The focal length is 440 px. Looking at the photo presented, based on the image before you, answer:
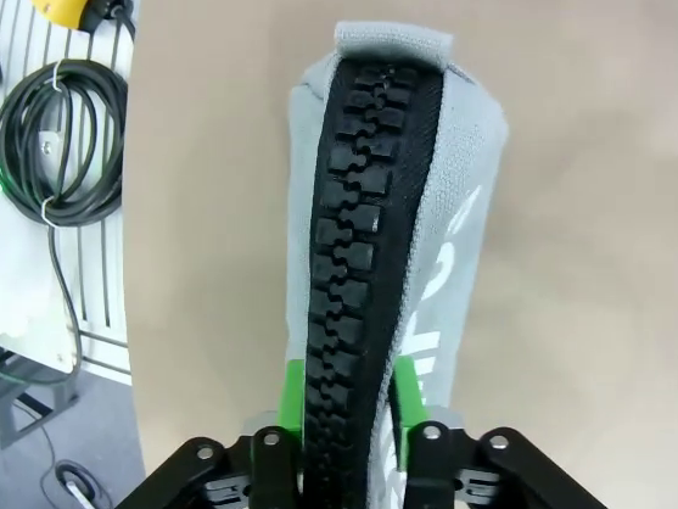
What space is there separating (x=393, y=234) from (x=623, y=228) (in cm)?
13.2

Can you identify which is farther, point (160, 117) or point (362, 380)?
point (160, 117)

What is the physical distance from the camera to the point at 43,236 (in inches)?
13.56

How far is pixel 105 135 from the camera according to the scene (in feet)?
1.045

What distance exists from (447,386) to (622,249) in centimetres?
9.9

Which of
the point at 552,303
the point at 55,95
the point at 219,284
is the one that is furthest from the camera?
the point at 55,95

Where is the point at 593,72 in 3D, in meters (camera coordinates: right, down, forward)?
(0.103, -0.075, 0.149)

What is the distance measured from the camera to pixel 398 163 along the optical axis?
87 mm

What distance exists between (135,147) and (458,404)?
19.4cm

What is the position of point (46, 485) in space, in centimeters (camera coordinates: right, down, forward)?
(-140.4, 109.5, 157.9)

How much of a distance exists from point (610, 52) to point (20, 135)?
43.7 cm

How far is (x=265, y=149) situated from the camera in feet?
0.593

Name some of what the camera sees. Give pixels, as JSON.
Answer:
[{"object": "grey pouch", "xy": [446, 230]}]

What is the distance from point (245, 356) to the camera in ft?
0.678

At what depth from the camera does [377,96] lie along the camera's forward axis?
0.286 feet

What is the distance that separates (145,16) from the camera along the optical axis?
0.175m

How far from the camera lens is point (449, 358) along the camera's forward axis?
0.181 m

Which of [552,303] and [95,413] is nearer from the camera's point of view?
[552,303]
